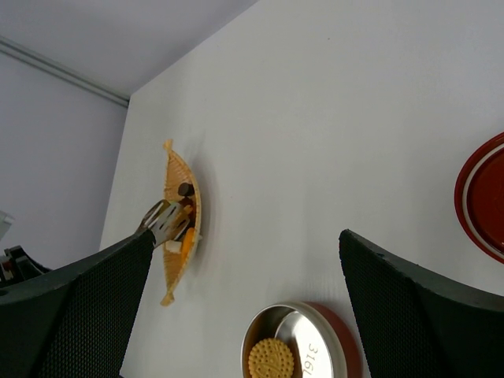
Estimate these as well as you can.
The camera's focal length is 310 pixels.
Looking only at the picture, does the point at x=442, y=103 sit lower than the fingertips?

no

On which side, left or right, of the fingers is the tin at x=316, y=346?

right

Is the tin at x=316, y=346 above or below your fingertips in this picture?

below

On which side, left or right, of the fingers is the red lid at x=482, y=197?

right

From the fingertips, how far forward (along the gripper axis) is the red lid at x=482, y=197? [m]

~0.077 metres

